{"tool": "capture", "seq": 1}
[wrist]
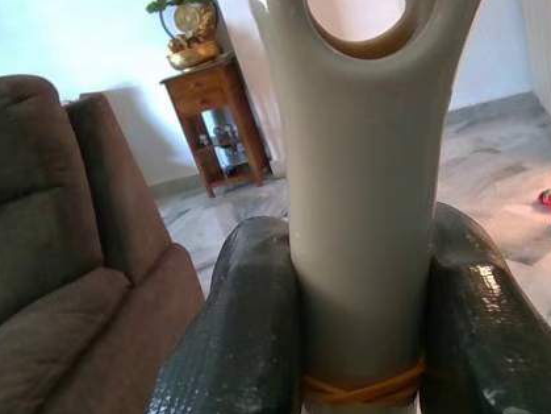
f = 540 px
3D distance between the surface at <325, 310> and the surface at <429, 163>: 0.025 meters.
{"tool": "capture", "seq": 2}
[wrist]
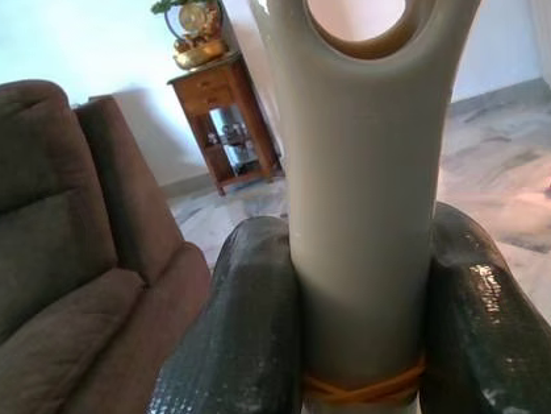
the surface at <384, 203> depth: 0.066 meters.
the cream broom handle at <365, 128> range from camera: 0.062 meters.
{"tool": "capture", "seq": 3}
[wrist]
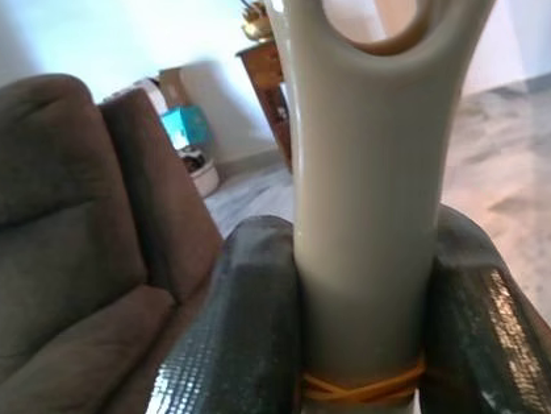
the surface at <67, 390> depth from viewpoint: 0.824 meters.
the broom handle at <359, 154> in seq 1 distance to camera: 0.064 meters.
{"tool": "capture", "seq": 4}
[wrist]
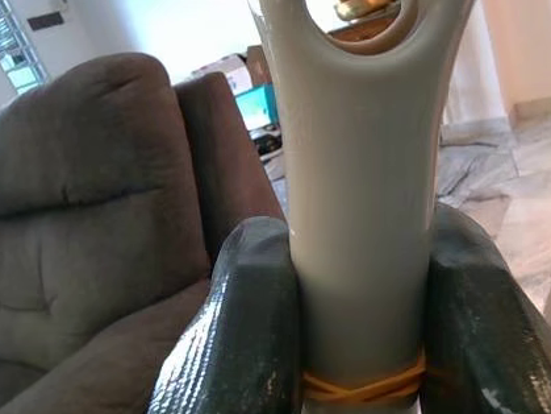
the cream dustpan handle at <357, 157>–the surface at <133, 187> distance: 0.832 meters.
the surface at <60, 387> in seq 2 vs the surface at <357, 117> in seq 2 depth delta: 0.829 meters.
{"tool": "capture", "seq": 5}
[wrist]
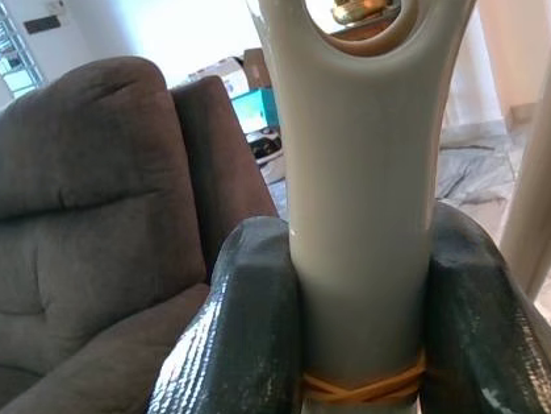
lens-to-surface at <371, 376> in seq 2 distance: 0.078 meters.
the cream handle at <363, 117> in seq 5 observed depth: 0.063 meters.
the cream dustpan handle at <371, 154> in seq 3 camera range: 0.064 meters.
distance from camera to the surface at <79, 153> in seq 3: 0.901 meters.
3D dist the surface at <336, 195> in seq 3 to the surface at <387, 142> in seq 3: 0.009 meters.
